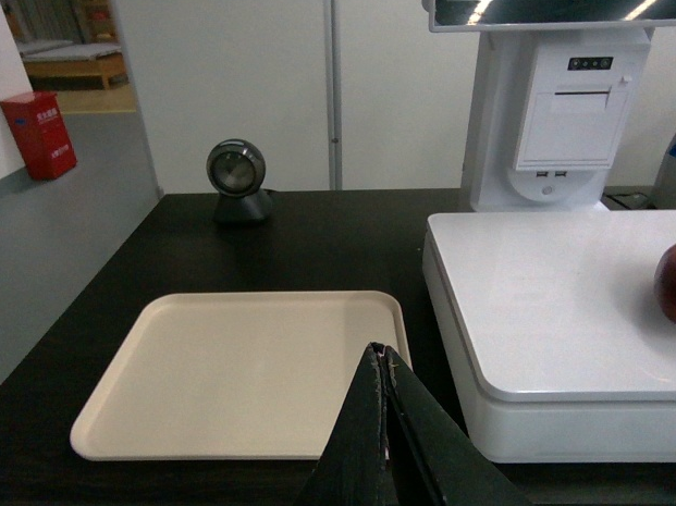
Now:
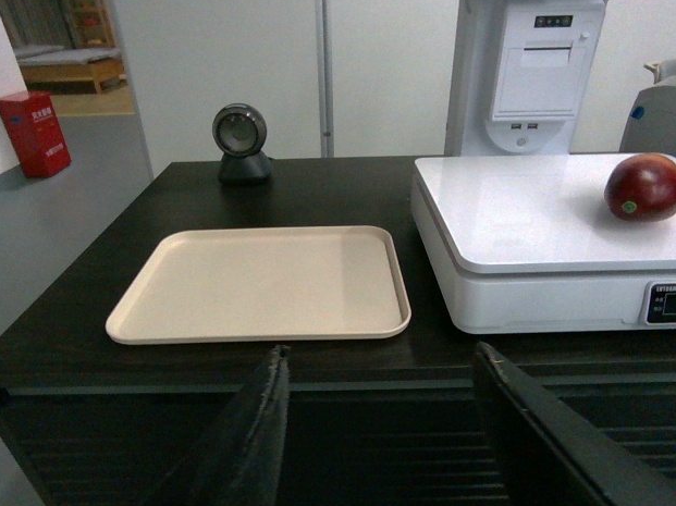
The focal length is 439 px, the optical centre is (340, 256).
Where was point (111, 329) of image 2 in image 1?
[76, 438]
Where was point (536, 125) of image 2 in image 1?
[564, 173]
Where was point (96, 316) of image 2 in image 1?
[64, 412]
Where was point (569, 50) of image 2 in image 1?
[607, 95]
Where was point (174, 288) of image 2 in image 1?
[155, 374]
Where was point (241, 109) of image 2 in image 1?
[237, 146]
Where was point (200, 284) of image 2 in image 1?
[185, 368]
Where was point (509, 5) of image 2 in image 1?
[540, 46]
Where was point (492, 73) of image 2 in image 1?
[517, 118]
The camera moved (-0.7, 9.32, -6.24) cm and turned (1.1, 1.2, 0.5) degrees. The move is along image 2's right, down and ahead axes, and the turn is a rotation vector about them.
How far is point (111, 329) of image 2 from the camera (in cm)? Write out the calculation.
In image 1: (76, 438)
Lens distortion: small
Without the rotation = (76, 438) rotated by (-1.1, -1.2, -0.5) degrees = (63, 453)
Shift in y = 453 - 329 = 124 px
Pixels from centre = 453 - 256 = 197 px
Depth = (focal length * move down - pixels from centre * move ahead) / shift = (439 * 9.32 - 197 * (-6.24)) / 124 = (4091.48 - (-1229.28)) / 124 = 5320.76 / 124 = 42.9 cm
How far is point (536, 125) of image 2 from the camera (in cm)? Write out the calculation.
In image 1: (564, 173)
Lens distortion: small
Without the rotation = (564, 173) rotated by (-1.1, -1.2, -0.5) degrees = (551, 181)
Shift in y = 181 - 125 = 56 px
Pixels from centre = 181 - 256 = -75 px
Depth = (focal length * move down - pixels from centre * move ahead) / shift = (439 * 9.32 - (-75) * (-6.24)) / 56 = (4091.48 - 468) / 56 = 3623.48 / 56 = 64.7 cm
